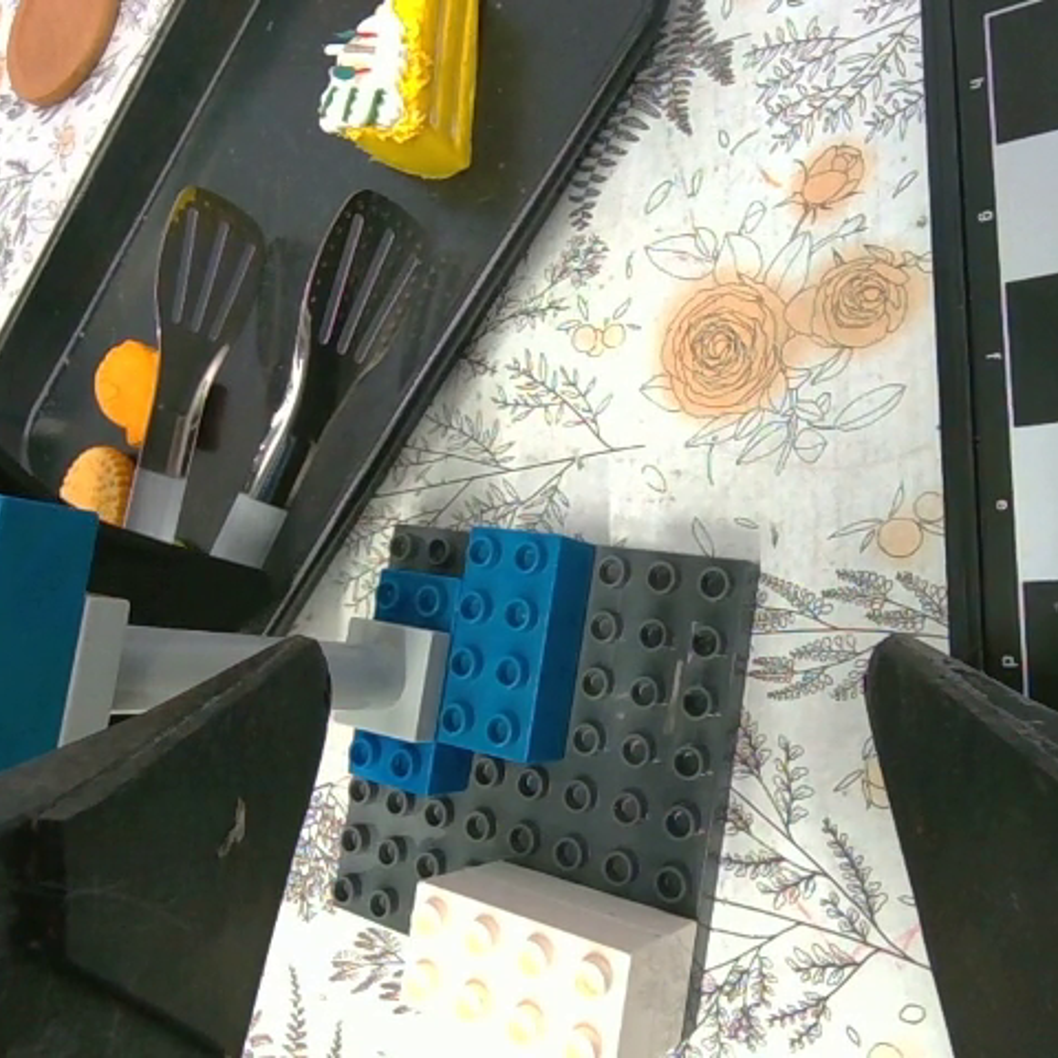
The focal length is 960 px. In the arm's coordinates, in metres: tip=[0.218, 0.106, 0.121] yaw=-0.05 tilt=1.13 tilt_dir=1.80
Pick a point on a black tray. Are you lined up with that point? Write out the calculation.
Black tray: at (212, 126)
Spot straight below the gripper: (828, 677)
Offset right in the picture ≈ -0.265 m
Offset up in the picture ≈ 0.249 m
Picture right, in the arm's axes = (cos(yaw), sin(yaw)) = (cos(-0.05), sin(-0.05)) = (0.999, -0.050)
Picture up, in the arm's axes = (-sin(yaw), cos(yaw)) = (0.050, 0.999)
Move = offset right × picture right + offset up × picture up = -0.265 × (0.999, -0.050) + 0.249 × (0.050, 0.999) = (-0.252, 0.262) m
Target = tip + move = (0.218, 0.106) + (-0.252, 0.262) = (-0.034, 0.368) m
Distance to move = √((-0.252)² + 0.262²) = 0.364 m
Lined up (within 0.02 m)? 0.364 ≥ 0.02, so no
